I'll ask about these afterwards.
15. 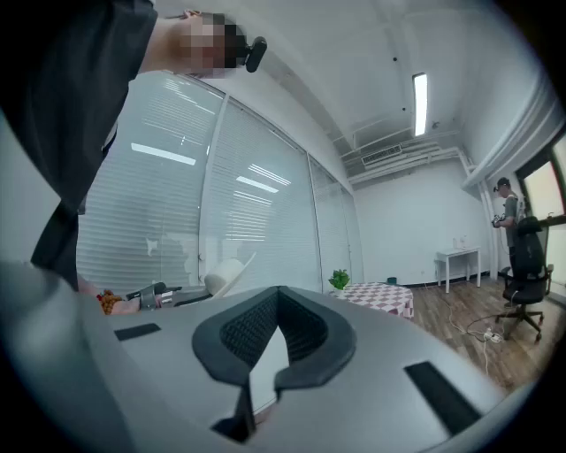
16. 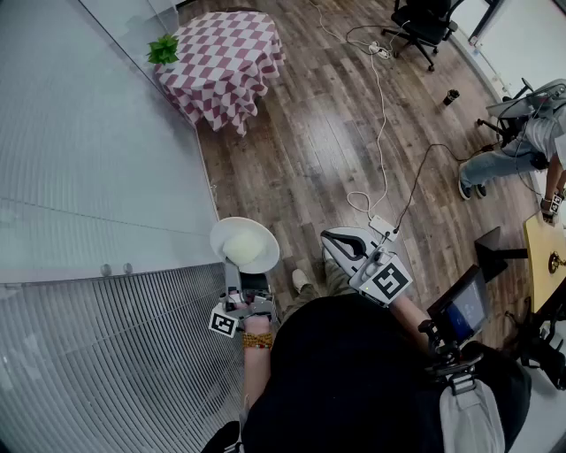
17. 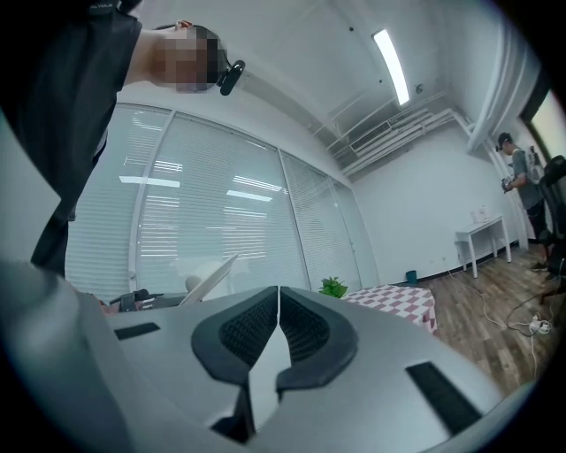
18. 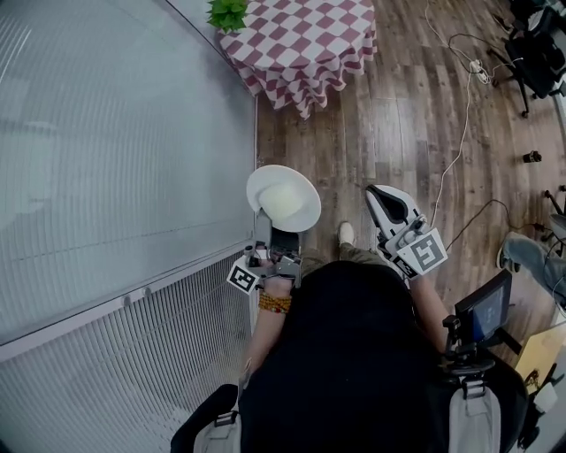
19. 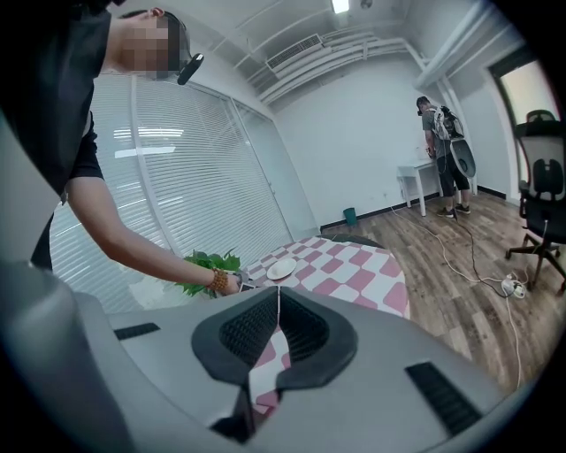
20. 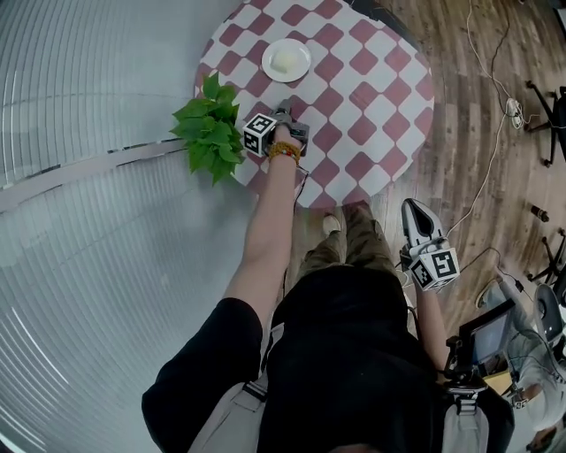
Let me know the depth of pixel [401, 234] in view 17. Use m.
I'd say 1.995m.
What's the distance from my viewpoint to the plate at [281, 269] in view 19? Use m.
Roughly 0.530m from the viewpoint.
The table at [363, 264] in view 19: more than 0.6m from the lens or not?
Nope
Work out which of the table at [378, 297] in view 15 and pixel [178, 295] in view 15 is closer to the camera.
Pixel [178, 295] in view 15 sits closer.
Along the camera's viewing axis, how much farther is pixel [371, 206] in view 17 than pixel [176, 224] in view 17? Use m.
Pixel [371, 206] in view 17 is 1.840m farther back.
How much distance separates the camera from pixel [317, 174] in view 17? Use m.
The depth is 1.743m.
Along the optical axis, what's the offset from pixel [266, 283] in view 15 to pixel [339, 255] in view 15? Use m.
It's 0.862m farther away.
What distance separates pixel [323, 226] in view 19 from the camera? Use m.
Roughly 2.373m.
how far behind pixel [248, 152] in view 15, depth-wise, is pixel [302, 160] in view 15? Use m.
It's 0.547m farther away.
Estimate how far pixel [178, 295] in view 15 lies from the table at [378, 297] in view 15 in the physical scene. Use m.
Around 1.299m.
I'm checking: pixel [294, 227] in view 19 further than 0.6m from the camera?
Yep
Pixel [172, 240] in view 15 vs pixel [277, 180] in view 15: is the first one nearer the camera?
Yep
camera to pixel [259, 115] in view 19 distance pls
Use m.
Maybe 1.579m.
